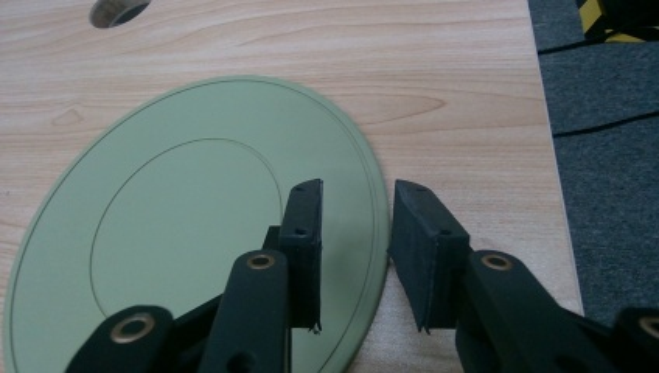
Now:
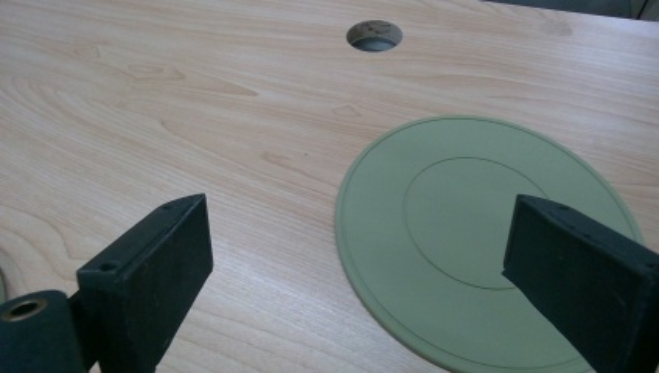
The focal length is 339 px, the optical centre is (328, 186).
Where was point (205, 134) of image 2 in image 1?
out of view
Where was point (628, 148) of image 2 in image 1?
[399, 67]
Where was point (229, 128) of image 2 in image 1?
out of view
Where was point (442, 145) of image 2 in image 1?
[160, 133]
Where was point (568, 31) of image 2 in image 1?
out of view
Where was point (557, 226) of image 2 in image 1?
on the gripper
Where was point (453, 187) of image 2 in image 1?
[160, 191]
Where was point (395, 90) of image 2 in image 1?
[130, 71]
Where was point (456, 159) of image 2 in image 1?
[173, 149]
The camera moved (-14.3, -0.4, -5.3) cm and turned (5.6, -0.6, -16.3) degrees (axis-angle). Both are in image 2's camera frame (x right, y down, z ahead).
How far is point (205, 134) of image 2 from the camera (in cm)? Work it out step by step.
In image 1: out of view, so can't triangulate
Depth ~ 24.4 cm
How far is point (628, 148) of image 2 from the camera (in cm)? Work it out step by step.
In image 1: (399, 67)
Lens distortion: small
Corrected for the turn = (399, 67) rotated by (-5.6, 0.6, 16.3) degrees = (426, 127)
Shift in x = 426 - 628 = -202 px
Pixels from centre = 426 - 328 = 98 px
Depth = (focal length * move right - pixels from centre * move ahead) / shift = (339 * (-14.3) - 98 * (-5.3)) / (-202) = (-4847.7 - (-519.4)) / (-202) = -4328.3 / (-202) = 21.4 cm
